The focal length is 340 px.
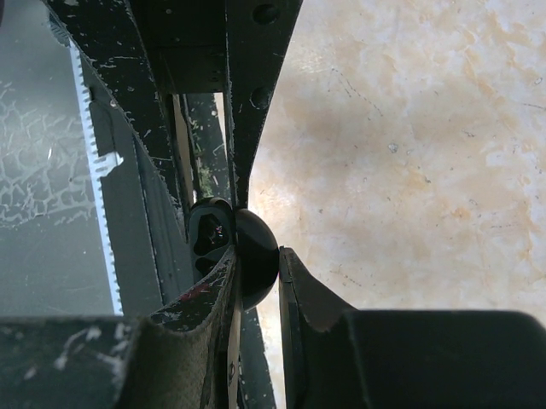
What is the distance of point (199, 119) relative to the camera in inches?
14.61

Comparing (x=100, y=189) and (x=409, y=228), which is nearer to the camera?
(x=409, y=228)

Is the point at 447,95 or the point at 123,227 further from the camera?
the point at 123,227

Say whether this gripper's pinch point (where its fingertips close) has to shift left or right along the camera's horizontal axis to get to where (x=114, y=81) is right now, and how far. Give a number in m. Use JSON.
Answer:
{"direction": "left", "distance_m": 0.048}

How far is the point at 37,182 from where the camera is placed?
41.0 centimetres

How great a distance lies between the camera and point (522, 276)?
0.936ft

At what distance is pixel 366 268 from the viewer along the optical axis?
1.043 feet

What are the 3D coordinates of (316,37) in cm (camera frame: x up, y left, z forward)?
(17.0, -4.4, 33.2)

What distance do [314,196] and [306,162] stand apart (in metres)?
0.035

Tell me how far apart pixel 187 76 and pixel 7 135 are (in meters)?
0.420

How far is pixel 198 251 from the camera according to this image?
14.8 centimetres

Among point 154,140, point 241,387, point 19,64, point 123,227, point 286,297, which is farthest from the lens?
point 19,64

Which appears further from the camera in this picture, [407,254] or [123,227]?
[123,227]

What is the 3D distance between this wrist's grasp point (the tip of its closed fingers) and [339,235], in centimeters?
18.8

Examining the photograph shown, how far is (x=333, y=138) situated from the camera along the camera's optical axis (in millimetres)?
327

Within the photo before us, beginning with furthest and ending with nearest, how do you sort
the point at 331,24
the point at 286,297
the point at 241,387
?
the point at 331,24 > the point at 286,297 > the point at 241,387

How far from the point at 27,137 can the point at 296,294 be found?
46.5 cm

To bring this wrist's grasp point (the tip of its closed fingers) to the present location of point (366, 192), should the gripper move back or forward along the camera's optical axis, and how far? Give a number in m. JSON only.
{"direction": "forward", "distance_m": 0.170}

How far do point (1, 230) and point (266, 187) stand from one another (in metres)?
0.354

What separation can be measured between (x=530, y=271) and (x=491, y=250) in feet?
0.112

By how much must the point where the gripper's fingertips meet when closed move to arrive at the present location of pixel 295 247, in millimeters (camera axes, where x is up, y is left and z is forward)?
(-20, -26, 186)

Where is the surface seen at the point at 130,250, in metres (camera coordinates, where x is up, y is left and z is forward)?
(-0.049, 0.161, 0.376)

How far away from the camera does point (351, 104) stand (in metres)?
0.323

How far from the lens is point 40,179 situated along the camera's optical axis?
16.11 inches

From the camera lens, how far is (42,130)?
409 mm

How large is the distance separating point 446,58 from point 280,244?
233 millimetres

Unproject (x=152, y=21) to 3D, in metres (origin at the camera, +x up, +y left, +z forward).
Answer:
(0.060, 0.039, 0.108)
